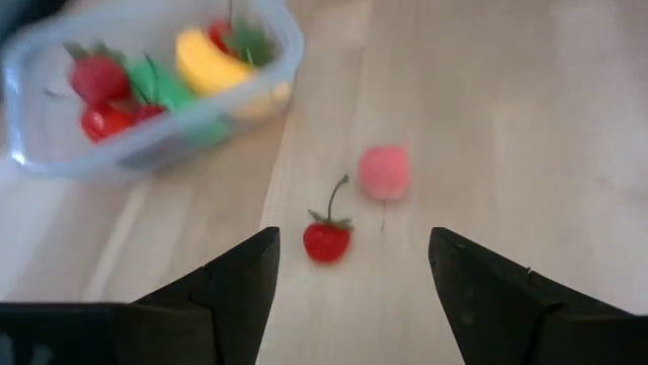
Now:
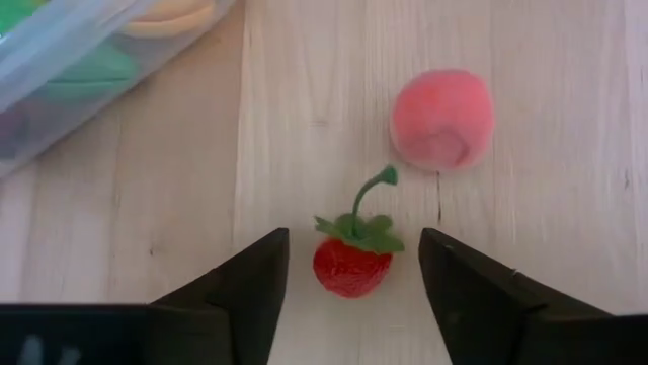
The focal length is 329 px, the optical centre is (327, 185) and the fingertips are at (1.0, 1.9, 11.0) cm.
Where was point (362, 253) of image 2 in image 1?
[331, 228]
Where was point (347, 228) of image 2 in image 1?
[325, 215]
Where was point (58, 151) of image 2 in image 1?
[170, 169]
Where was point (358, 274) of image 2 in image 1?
[330, 245]
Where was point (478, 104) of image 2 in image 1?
[399, 161]
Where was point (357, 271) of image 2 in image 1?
[329, 243]
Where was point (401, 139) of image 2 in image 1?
[360, 177]
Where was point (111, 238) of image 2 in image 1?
[185, 221]
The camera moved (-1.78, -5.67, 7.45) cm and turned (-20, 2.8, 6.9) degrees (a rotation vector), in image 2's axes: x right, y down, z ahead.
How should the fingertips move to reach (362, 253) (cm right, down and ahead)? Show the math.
In image 1: (331, 228)
Lens distortion: small
Corrected for the turn = (331, 228) rotated by (20, -2.8, -6.9) degrees = (313, 112)
Parallax in y = 112 − 253 = -141 px
Pixels from centre = 112 − 185 = -73 px
Depth = (focal length × move down − pixels from centre × move ahead) ÷ parallax = (329 × (-5.67) − (-73) × 7.45) ÷ (-141) = (-1865.43 − (-543.85)) ÷ (-141) = -1321.58 ÷ (-141) = 9.4 cm
Right of the camera = (x − centre x) × depth ÷ focal length = (362 − 327) × 9.4 ÷ 329 = 1.0 cm
Down from the camera = (y − centre y) × depth ÷ focal length = (253 − 185) × 9.4 ÷ 329 = 1.9 cm
Offset = (right, down, depth) − fingertips = (1.0, 1.9, 9.4) − (1.0, 1.9, 11.0) = (0.0, 0.0, -1.6) cm
Is that point where the fingertips would close? yes
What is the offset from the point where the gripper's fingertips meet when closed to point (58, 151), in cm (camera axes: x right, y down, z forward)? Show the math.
In image 1: (170, 169)
Lens distortion: small
Corrected for the turn = (170, 169) rotated by (20, -2.8, -6.9) degrees = (129, 68)
Parallax in y = 68 − 151 = -83 px
Pixels from centre = 68 − 185 = -117 px
Depth = (focal length × move down − pixels from centre × move ahead) ÷ parallax = (329 × (-5.67) − (-117) × 7.45) ÷ (-83) = (-1865.43 − (-871.65)) ÷ (-83) = -993.78 ÷ (-83) = 12.0 cm
Right of the camera ≈ -10.0 cm
Down from the camera ≈ -1.3 cm
Offset = (right, down, depth) − fingertips = (-10.0, -1.3, 12.0) − (1.0, 1.9, 11.0) = (-11.0, -3.2, 1.0) cm
Is that point where the fingertips would close? no
